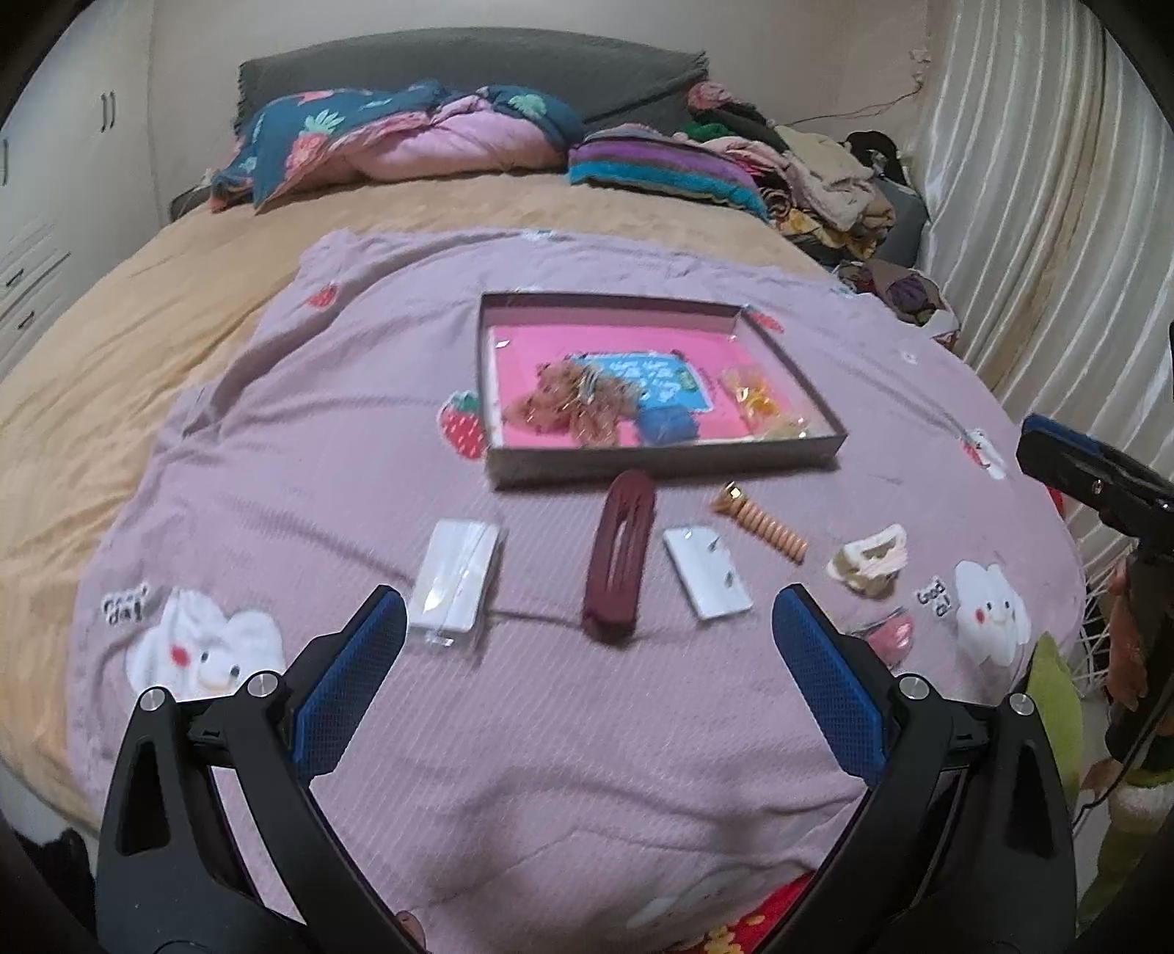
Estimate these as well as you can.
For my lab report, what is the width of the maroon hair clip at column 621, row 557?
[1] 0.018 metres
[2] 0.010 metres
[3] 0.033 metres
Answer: [3]
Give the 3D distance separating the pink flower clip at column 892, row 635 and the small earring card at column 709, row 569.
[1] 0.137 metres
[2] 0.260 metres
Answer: [1]
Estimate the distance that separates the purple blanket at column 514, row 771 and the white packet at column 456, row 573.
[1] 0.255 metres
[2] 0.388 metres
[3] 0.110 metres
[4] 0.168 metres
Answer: [3]
